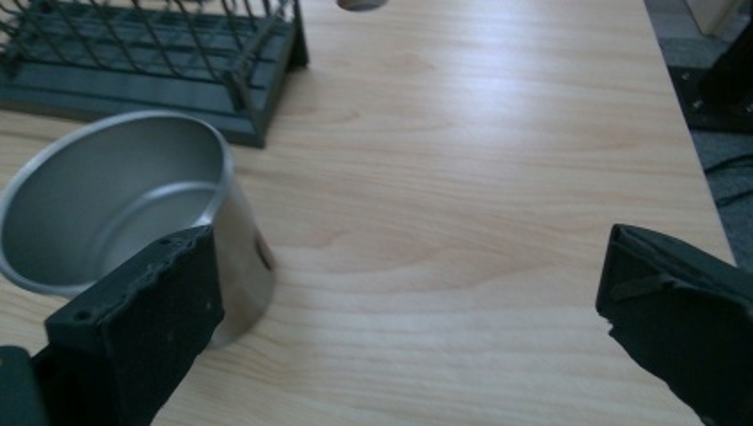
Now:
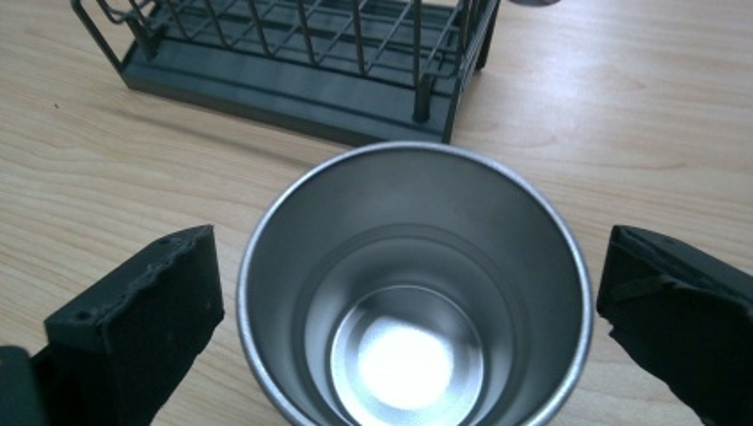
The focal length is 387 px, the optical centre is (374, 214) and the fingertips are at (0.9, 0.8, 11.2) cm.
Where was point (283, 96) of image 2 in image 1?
[130, 102]
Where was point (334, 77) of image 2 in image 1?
[173, 82]
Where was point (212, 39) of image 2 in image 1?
[54, 58]
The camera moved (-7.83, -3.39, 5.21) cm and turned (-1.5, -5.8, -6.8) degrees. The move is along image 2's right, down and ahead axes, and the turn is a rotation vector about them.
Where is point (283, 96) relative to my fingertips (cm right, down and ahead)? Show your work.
In image 1: (130, 102)
Lens distortion: small
Without the rotation = (130, 102) rotated by (1.5, 5.8, 6.8) degrees = (194, 73)
Disparity in x = 194 - 283 = -89 px
Pixels from centre = 194 - 374 = -180 px
Depth = (focal length * move right - pixels from centre * move ahead) / disparity = (387 * (-7.83) - (-180) * 5.21) / (-89) = (-3030.21 - (-937.8)) / (-89) = -2092.41 / (-89) = 23.5 cm
Right of the camera = (x - centre x) * depth / focal length = (283 - 374) * 23.5 / 387 = -5.5 cm
Down from the camera = (y - centre y) * depth / focal length = (96 - 214) * 23.5 / 387 = -7.2 cm
From the fingertips = (right, down, depth) - fingertips = (-5.5, -7.2, 23.5) - (0.9, 0.8, 11.2) = (-6.4, -8.0, 12.3) cm
Would closing now pinch that exact spot? no
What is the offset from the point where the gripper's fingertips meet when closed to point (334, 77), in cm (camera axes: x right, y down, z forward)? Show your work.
In image 1: (173, 82)
Lens distortion: small
Without the rotation = (173, 82) rotated by (1.5, 5.8, 6.8) degrees = (235, 57)
Disparity in x = 235 - 334 = -99 px
Pixels from centre = 235 - 374 = -139 px
Depth = (focal length * move right - pixels from centre * move ahead) / disparity = (387 * (-7.83) - (-139) * 5.21) / (-99) = (-3030.21 - (-724.19)) / (-99) = -2306.02 / (-99) = 23.3 cm
Right of the camera = (x - centre x) * depth / focal length = (334 - 374) * 23.3 / 387 = -2.4 cm
Down from the camera = (y - centre y) * depth / focal length = (77 - 214) * 23.3 / 387 = -8.2 cm
From the fingertips = (right, down, depth) - fingertips = (-2.4, -8.2, 23.3) - (0.9, 0.8, 11.2) = (-3.3, -9.0, 12.1) cm
Would closing now pinch that exact spot? no
